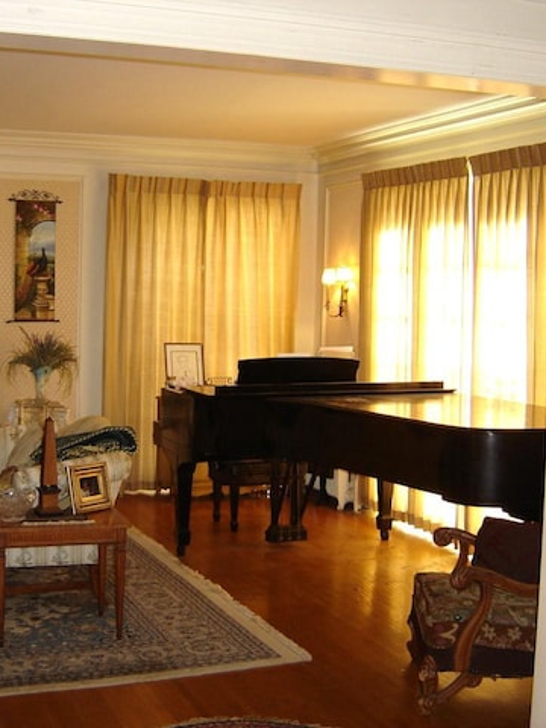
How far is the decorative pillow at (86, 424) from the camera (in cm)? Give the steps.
Edges: (57, 432), (110, 422)
Actual size ~ 29.7 cm
Apparent size = sqrt((110 - 57)**2 + (432 - 422)**2) = 54 px
Focal length ~ 1010 px
Depth = focal length * actual size / apparent size = 1010 * 29.7 / 54 = 555.5 cm
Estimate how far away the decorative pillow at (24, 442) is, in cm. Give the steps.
Edges: (34, 423), (19, 467)
Actual size ~ 26.2 cm
Apparent size = sqrt((34 - 19)**2 + (467 - 423)**2) = 46 px
Depth = focal length * actual size / apparent size = 1010 * 26.2 / 46 = 575.3 cm
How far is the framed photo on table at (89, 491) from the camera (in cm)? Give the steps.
Edges: (83, 462), (89, 513)
Actual size ~ 23.1 cm
Apparent size = sqrt((89 - 83)**2 + (513 - 462)**2) = 51 px
Depth = focal length * actual size / apparent size = 1010 * 23.1 / 51 = 457.5 cm
